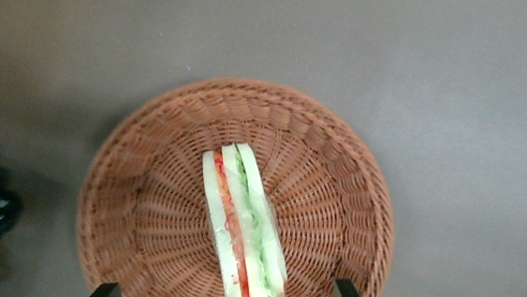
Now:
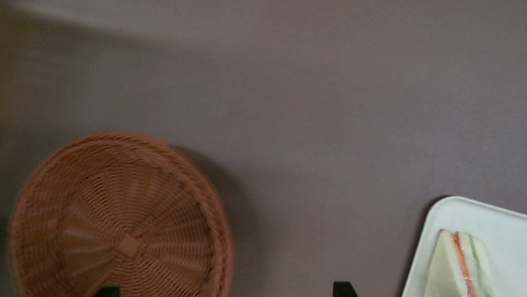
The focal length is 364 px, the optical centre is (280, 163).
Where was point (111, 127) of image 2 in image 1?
[216, 71]
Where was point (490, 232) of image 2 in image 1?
out of view
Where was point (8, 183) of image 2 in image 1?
[59, 134]
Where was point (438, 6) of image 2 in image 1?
out of view
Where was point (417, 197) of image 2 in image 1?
out of view
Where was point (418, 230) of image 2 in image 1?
out of view
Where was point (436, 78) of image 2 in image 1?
out of view
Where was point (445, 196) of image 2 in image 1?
out of view
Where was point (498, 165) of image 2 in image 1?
out of view
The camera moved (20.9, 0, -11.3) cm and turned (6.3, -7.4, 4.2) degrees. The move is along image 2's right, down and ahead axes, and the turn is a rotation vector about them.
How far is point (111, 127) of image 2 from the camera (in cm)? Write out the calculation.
Same point in image 1: (216, 71)
Lens distortion: small
Corrected for the turn = (216, 71) rotated by (-6.3, 7.4, -4.2) degrees = (260, 117)
Shift in x = 260 - 111 = 149 px
Pixels from centre = 260 - 280 = -20 px
Depth = (focal length * move right - pixels from centre * move ahead) / shift = (364 * 20.9 - (-20) * (-11.3)) / 149 = (7607.6 - 226) / 149 = 7381.6 / 149 = 49.5 cm
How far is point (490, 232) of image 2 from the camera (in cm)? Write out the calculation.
Same point in image 1: out of view, so can't triangulate
Estimated depth ≈ 43.6 cm
